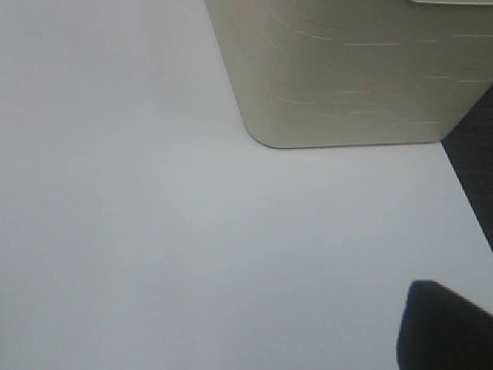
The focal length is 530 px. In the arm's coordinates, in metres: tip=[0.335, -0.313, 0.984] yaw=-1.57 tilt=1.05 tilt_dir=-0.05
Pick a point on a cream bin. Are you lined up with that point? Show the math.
Cream bin: pixel (346, 51)
Spot straight below the gripper: below the image
Offset right in the image ≈ 0.131 m
Offset up in the image ≈ 0.281 m
Image right, in the arm's axes = (cos(yaw), sin(yaw)) = (cos(-1.57), sin(-1.57)) = (0.001, -1.000)
Image up, in the arm's axes = (-sin(yaw), cos(yaw)) = (1.000, 0.001)
Move = offset right × image right + offset up × image up = 0.131 × (0.001, -1.000) + 0.281 × (1.000, 0.001) = (0.281, -0.131) m
Goal = tip + move = (0.335, -0.313) + (0.281, -0.131) = (0.616, -0.444) m
Distance to move = √(0.281² + (-0.131)²) = 0.310 m
Lined up (within 0.02 m)? 0.310 ≥ 0.02, so no
